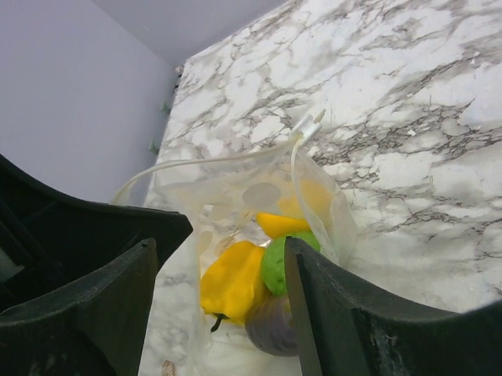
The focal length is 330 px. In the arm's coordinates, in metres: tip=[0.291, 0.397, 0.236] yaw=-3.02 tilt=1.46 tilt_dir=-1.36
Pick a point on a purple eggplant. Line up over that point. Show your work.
Purple eggplant: pixel (268, 322)
Spot straight below the gripper: (388, 323)
Offset right in the picture ≈ -0.077 m
Offset up in the picture ≈ 0.001 m
Picture right, in the arm's axes = (cos(yaw), sin(yaw)) = (cos(-3.02), sin(-3.02)) = (-0.993, -0.121)
Picture up, in the arm's axes = (-sin(yaw), cos(yaw)) = (0.121, -0.993)
Move = offset right * picture right + offset up * picture up = -0.077 * (-0.993, -0.121) + 0.001 * (0.121, -0.993) = (0.077, 0.008) m
Goal = tip + move = (0.291, 0.397) + (0.077, 0.008) = (0.368, 0.405) m
Length of the move = sqrt(0.077^2 + 0.008^2) = 0.077 m
Lined up already (within 0.02 m)? 0.077 >= 0.02, so no
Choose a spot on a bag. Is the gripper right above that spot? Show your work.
Bag: pixel (218, 367)
Spot straight below the gripper: (388, 323)
Offset right in the picture ≈ -0.203 m
Offset up in the picture ≈ -0.020 m
Picture right, in the arm's axes = (cos(yaw), sin(yaw)) = (cos(-3.02), sin(-3.02)) = (-0.993, -0.121)
Picture up, in the arm's axes = (-sin(yaw), cos(yaw)) = (0.121, -0.993)
Move = offset right * picture right + offset up * picture up = -0.203 * (-0.993, -0.121) + (-0.020) * (0.121, -0.993) = (0.199, 0.044) m
Goal = tip + move = (0.291, 0.397) + (0.199, 0.044) = (0.490, 0.441) m
Length of the move = sqrt(0.199^2 + 0.044^2) = 0.204 m
Lined up (within 0.02 m)? 0.204 >= 0.02, so no
